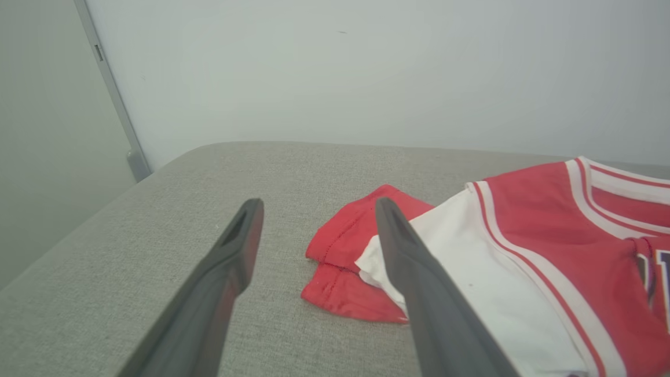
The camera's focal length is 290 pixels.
### From the camera, how far is the surface at <464, 135>? Give it in centimeters. Leave out the unit.
63.1

### Which is the far one, the surface at <511, 204> or the surface at <28, 98>?
surface at <28, 98>

### Between the surface at <385, 315> and the surface at <459, 91>, which is further from where the shot was taken?
surface at <459, 91>

### Tell me the distance from the viewpoint to the surface at <87, 62>. Give it in centimeters. Leave out the unit.
63.7

### How far does the surface at <252, 37> lie from the point of view of this shot? Give it in centimeters. Leave out the unit.
60.3

### Report the point-to-point distance between the surface at <459, 91> and the surface at <464, 135>. Give it in centimeters. Leave out the unit.
9.8

